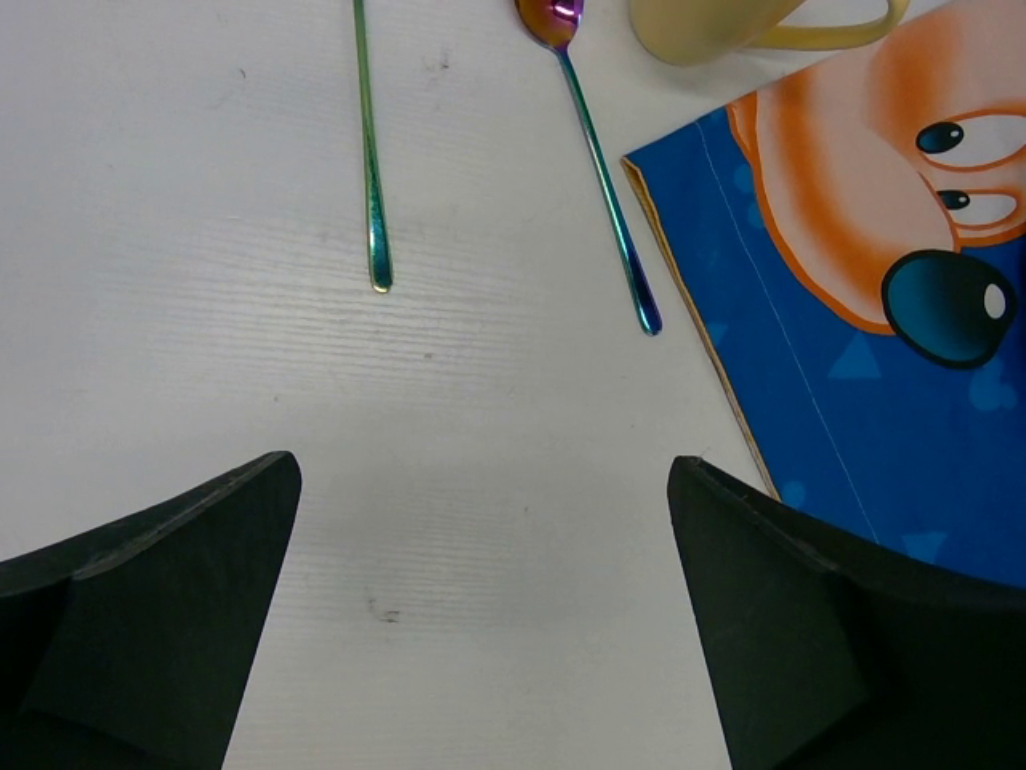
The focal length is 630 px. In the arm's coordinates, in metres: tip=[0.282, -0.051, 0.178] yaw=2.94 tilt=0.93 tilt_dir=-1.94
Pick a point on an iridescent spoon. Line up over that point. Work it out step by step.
Iridescent spoon: at (557, 24)
Going straight down, the gripper lands at: (421, 436)
Offset right in the image ≈ 0.061 m
Offset up in the image ≈ 0.204 m
Image right, in the arm's axes = (cos(yaw), sin(yaw)) = (cos(2.94), sin(2.94)) = (-0.980, 0.200)
Image up, in the arm's axes = (-sin(yaw), cos(yaw)) = (-0.200, -0.980)
Move = offset right × image right + offset up × image up = 0.061 × (-0.980, 0.200) + 0.204 × (-0.200, -0.980) = (-0.101, -0.188) m
Goal = tip + move = (0.282, -0.051) + (-0.101, -0.188) = (0.181, -0.239) m
Length of the move = √((-0.101)² + (-0.188)²) = 0.213 m
Lined up already (within 0.02 m)? 0.213 ≥ 0.02, so no
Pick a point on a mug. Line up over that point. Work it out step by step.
Mug: at (678, 31)
Going straight down, the gripper lands at: (421, 436)
Offset right in the image ≈ 0.117 m
Offset up in the image ≈ 0.196 m
Image right, in the arm's axes = (cos(yaw), sin(yaw)) = (cos(2.94), sin(2.94)) = (-0.980, 0.200)
Image up, in the arm's axes = (-sin(yaw), cos(yaw)) = (-0.200, -0.980)
Move = offset right × image right + offset up × image up = 0.117 × (-0.980, 0.200) + 0.196 × (-0.200, -0.980) = (-0.154, -0.169) m
Goal = tip + move = (0.282, -0.051) + (-0.154, -0.169) = (0.128, -0.220) m
Length of the move = √((-0.154)² + (-0.169)²) = 0.229 m
Lined up already (within 0.02 m)? 0.229 ≥ 0.02, so no
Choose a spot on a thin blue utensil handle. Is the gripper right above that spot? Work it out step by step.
Thin blue utensil handle: at (646, 308)
Going straight down, the gripper lands at: (421, 436)
Offset right in the image ≈ 0.116 m
Offset up in the image ≈ 0.068 m
Image right, in the arm's axes = (cos(yaw), sin(yaw)) = (cos(2.94), sin(2.94)) = (-0.980, 0.200)
Image up, in the arm's axes = (-sin(yaw), cos(yaw)) = (-0.200, -0.980)
Move = offset right × image right + offset up × image up = 0.116 × (-0.980, 0.200) + 0.068 × (-0.200, -0.980) = (-0.127, -0.043) m
Goal = tip + move = (0.282, -0.051) + (-0.127, -0.043) = (0.155, -0.094) m
Length of the move = √((-0.127)² + (-0.043)²) = 0.134 m
Lined up (within 0.02 m)? 0.134 ≥ 0.02, so no
